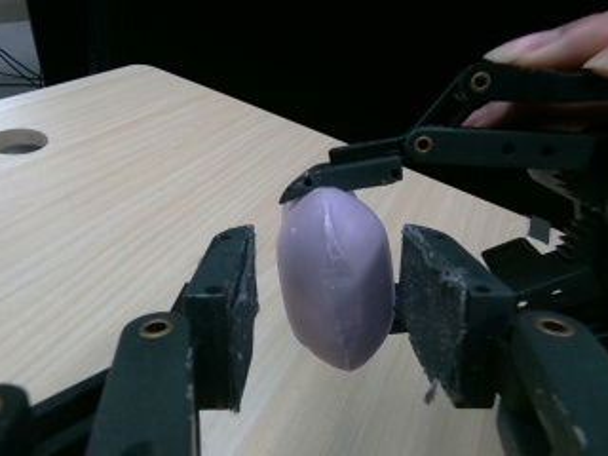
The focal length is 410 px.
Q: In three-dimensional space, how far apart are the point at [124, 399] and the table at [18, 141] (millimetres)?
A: 424 mm
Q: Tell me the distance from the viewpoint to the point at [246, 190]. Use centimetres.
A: 39.3 cm
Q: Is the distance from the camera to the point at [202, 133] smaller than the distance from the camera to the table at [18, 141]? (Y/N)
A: N
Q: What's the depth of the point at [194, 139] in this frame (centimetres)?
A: 45.1 cm
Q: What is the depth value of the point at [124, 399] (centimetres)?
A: 5.4 cm
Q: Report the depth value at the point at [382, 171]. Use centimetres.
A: 12.7 cm
